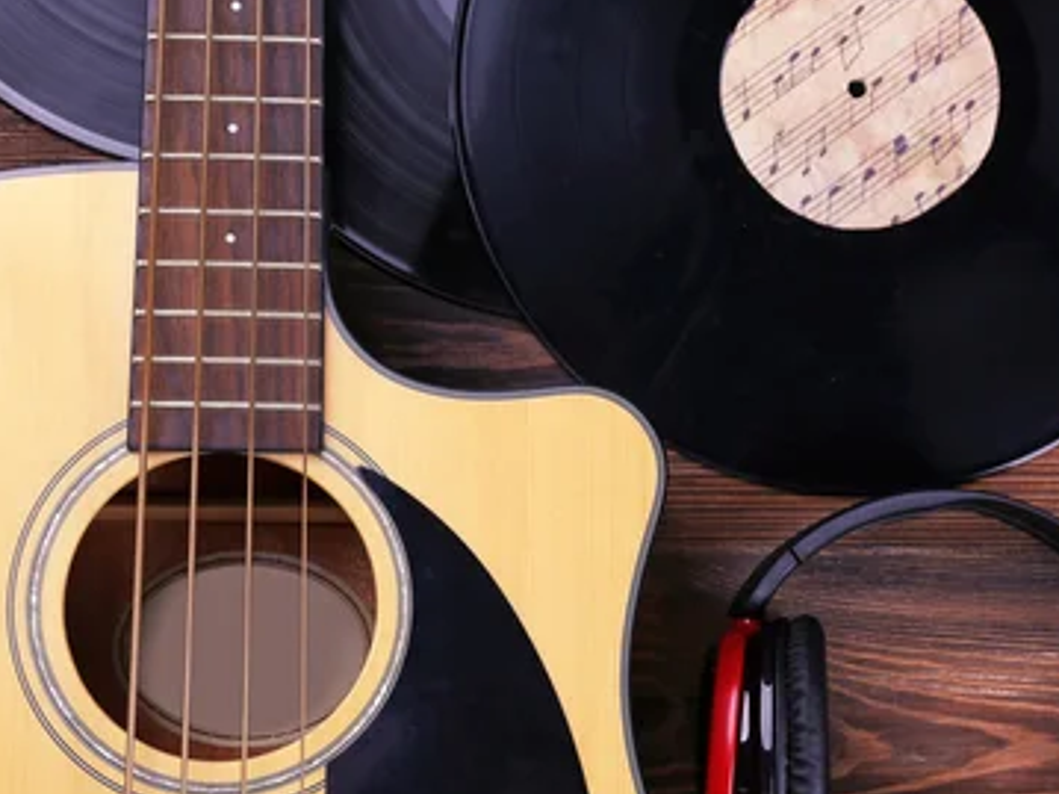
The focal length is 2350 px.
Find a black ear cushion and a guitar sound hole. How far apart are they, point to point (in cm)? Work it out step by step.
Black ear cushion: pixel (803, 748), depth ≈ 78.6 cm
Guitar sound hole: pixel (219, 609), depth ≈ 80.9 cm
Difference in the image plane ≈ 20.4 cm
Depth difference = 80.9 - 78.6 = 2.3 cm
Distance = sqrt(difference in the image plane^2 + depth difference^2) = sqrt(20.4^2 + 2.3^2) = 20.5 cm
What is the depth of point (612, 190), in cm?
83.2
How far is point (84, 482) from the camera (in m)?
0.772
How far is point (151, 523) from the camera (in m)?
0.814
